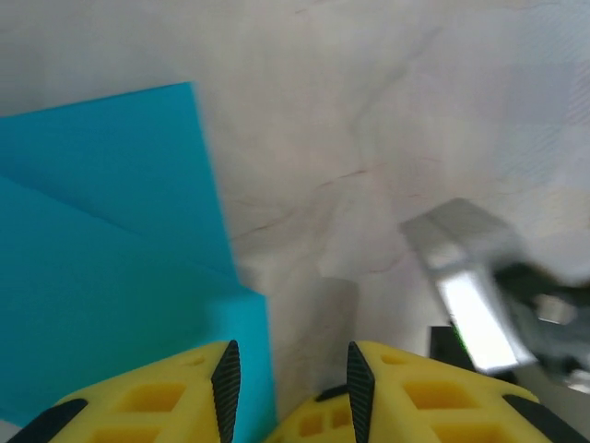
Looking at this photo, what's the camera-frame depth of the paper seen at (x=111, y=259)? Roughly 8.5 centimeters.
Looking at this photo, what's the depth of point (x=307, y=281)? Roughly 13.3 centimeters.
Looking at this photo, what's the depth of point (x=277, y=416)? Roughly 14.1 centimeters.
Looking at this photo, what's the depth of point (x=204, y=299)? Roughly 10.4 centimeters.
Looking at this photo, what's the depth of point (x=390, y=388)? Roughly 6.6 centimeters.
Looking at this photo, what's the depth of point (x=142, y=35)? Roughly 7.7 centimeters.
